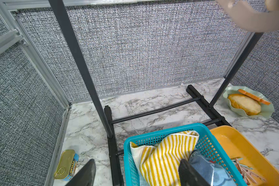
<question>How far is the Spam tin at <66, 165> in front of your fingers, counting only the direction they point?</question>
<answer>207 mm</answer>
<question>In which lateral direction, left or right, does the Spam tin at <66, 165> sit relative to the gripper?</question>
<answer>left</answer>
